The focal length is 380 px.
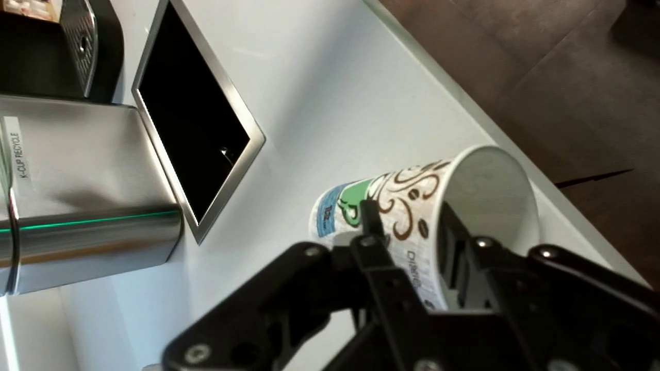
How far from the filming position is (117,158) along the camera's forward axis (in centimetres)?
49.0

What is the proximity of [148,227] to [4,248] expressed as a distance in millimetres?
132

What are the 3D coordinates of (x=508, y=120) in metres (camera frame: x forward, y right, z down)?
(1.016, 0.470, -0.179)

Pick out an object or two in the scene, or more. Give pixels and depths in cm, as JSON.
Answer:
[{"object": "white counter", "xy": [335, 123], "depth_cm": 30.4}]

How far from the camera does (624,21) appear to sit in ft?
2.742

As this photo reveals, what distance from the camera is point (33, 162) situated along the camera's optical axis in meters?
0.419

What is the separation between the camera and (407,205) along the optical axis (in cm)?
16.7

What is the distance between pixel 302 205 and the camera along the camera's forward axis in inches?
13.26

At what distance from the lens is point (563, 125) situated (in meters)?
0.928

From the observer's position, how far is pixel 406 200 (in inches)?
6.64

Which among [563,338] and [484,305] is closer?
[563,338]

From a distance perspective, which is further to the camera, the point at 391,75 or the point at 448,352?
the point at 391,75

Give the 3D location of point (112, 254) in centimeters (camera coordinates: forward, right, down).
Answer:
(44.2, -25.8, 7.8)

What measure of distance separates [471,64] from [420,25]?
0.218m

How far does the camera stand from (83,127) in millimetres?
494

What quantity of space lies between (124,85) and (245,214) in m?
0.368

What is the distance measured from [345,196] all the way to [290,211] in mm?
142

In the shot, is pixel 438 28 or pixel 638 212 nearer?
pixel 638 212
